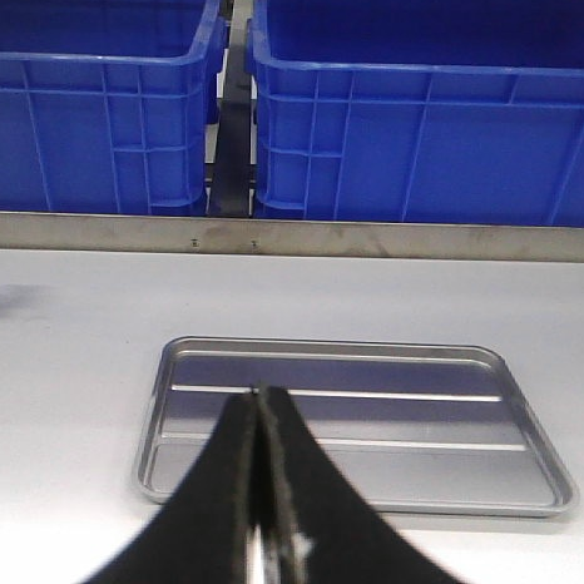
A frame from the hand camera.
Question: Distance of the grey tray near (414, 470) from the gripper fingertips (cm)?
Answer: 26.5

